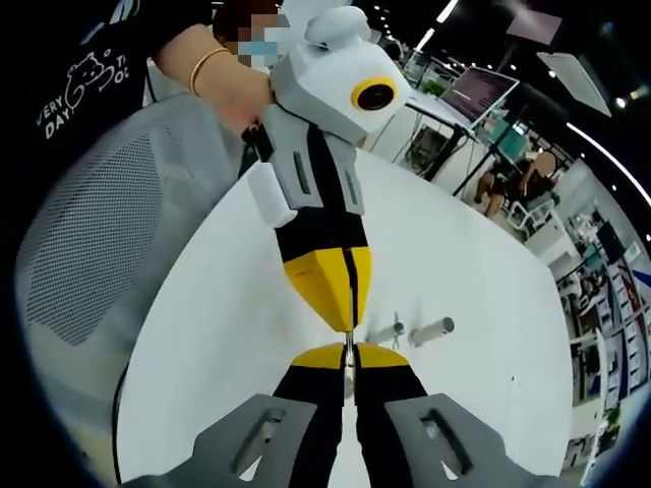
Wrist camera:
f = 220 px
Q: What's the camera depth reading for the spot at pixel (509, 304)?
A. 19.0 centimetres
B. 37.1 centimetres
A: B
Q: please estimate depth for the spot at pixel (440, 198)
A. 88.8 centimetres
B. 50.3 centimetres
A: B
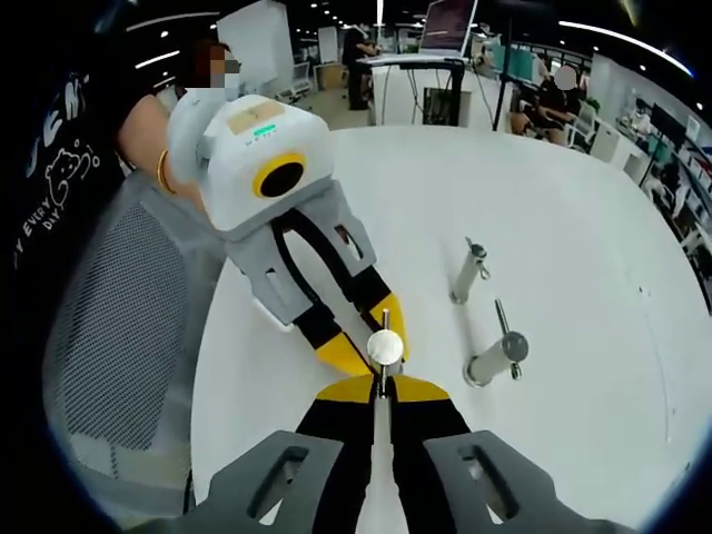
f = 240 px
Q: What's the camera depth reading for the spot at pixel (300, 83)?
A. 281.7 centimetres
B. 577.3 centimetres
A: A
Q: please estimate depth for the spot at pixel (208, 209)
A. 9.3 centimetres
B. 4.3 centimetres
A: A
